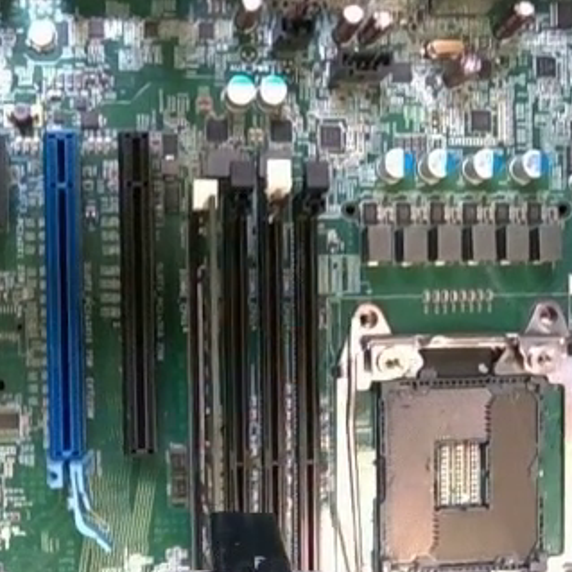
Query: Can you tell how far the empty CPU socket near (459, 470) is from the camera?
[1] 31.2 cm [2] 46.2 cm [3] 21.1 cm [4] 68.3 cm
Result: [3] 21.1 cm
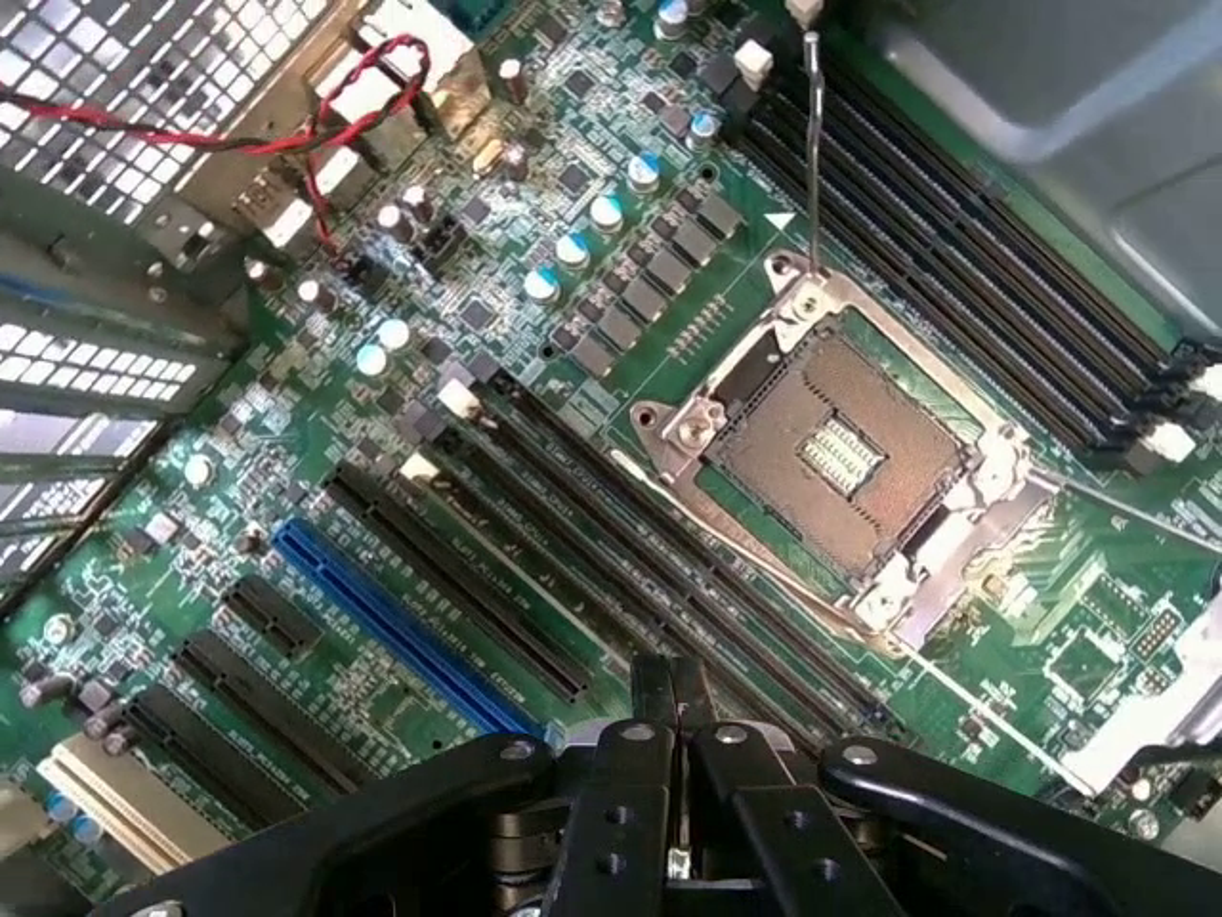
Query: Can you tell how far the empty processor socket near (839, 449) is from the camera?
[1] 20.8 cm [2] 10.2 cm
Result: [1] 20.8 cm
